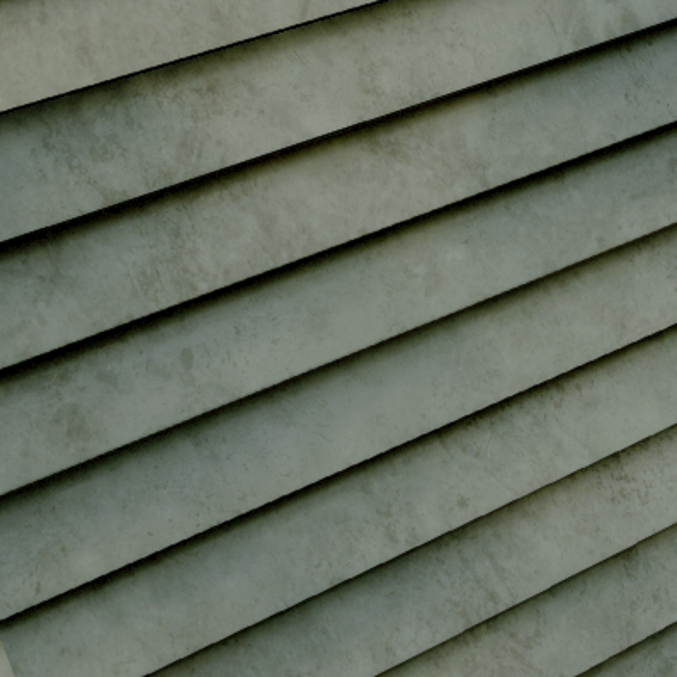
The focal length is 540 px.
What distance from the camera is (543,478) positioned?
1.48m

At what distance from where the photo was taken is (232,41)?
119 cm

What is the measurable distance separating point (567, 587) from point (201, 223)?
131cm

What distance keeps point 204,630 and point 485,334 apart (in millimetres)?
968

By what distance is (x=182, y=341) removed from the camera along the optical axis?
1187mm

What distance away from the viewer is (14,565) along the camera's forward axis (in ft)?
3.56

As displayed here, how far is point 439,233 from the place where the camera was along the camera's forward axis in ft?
4.52

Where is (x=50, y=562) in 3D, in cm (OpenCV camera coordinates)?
(-63, 49, 111)

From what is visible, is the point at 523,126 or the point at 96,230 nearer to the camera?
the point at 96,230

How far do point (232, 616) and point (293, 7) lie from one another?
4.60 ft

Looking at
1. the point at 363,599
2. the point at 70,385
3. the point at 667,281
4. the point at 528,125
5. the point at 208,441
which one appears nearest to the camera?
the point at 70,385

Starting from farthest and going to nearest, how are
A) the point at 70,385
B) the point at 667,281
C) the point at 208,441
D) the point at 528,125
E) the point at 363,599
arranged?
the point at 667,281, the point at 528,125, the point at 363,599, the point at 208,441, the point at 70,385

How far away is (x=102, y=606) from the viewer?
1154mm

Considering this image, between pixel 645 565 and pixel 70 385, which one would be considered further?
pixel 645 565

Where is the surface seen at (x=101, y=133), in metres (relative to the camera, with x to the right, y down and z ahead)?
(-0.52, -0.45, 1.11)

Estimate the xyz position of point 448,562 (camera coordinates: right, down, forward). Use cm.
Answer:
(26, 55, 141)

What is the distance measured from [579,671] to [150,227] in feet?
5.10

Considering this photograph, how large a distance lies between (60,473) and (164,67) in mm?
928

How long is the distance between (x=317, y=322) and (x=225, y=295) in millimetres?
224

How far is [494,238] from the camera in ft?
4.65

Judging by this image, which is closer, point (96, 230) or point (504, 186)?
point (96, 230)

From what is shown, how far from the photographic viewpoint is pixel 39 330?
3.55 feet

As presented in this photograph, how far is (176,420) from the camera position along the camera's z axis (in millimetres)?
1178
